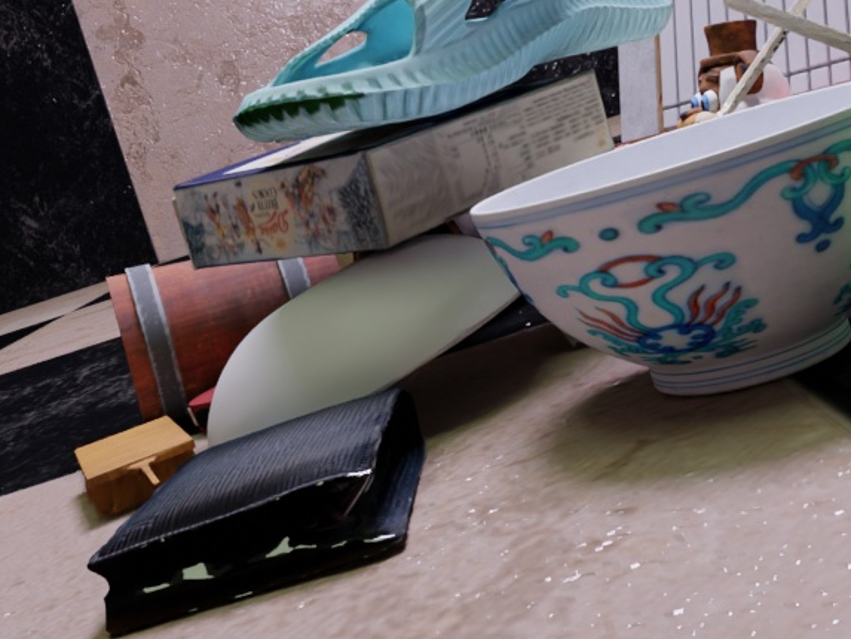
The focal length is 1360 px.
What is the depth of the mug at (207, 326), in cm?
71.0
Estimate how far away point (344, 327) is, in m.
0.528
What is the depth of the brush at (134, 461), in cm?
54.0
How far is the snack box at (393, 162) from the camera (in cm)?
61.2
